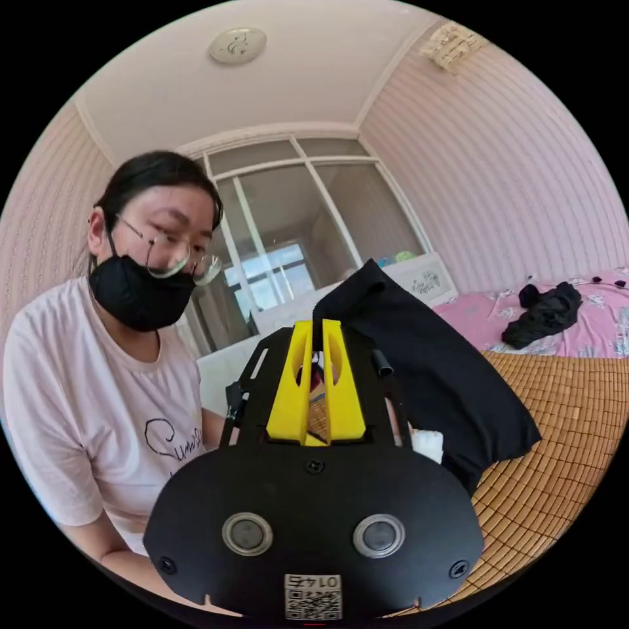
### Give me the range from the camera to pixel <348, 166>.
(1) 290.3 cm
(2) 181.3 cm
(2)

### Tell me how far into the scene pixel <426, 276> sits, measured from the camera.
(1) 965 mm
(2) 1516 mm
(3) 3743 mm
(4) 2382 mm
(2)

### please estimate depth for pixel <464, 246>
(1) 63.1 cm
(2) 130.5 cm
(2)

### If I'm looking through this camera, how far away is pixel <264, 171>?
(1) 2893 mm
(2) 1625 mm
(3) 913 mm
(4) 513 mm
(2)

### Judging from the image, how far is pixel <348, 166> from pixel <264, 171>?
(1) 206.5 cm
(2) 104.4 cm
(2)

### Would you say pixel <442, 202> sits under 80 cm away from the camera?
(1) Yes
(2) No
(2)

